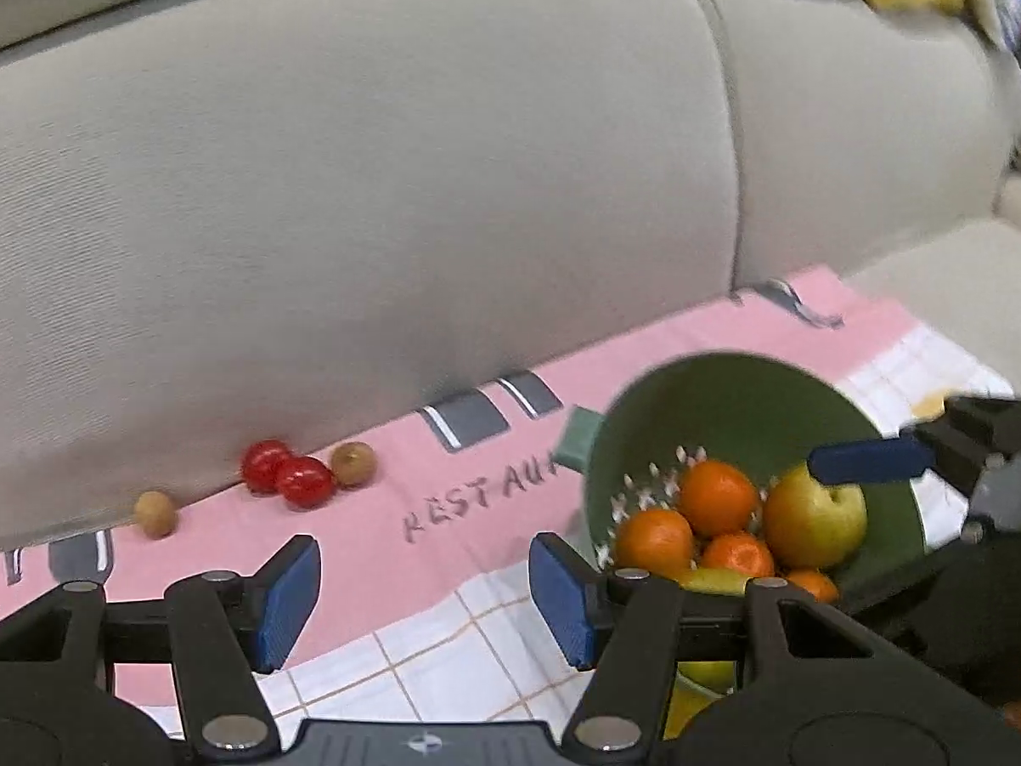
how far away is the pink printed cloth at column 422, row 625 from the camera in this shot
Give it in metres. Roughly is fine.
0.30 m
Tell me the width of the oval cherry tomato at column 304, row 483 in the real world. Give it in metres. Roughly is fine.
0.03 m
